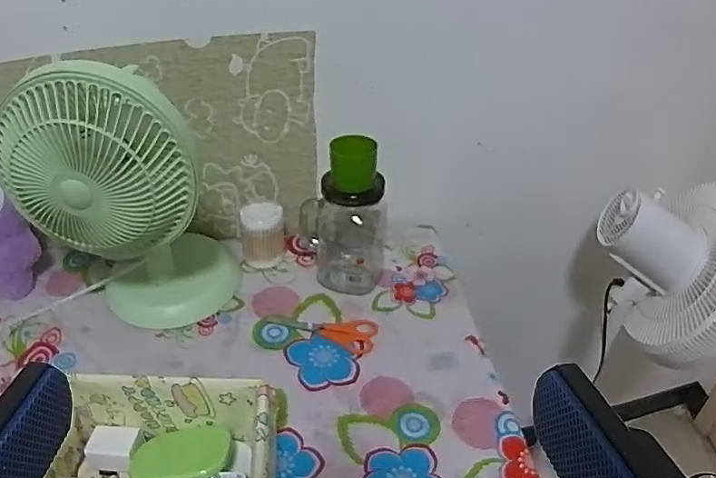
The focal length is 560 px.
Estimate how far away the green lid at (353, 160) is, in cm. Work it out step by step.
Physical size ≈ 6.4 cm
Edges: (353, 134), (353, 194)
Size in pixels = 194 − 134 = 60 px
Depth = focal length × physical size ÷ size in pixels = 560 × 6.4 ÷ 60 = 59.7 cm
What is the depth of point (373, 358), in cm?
58.3
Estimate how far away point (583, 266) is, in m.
0.891
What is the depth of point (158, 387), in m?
0.445
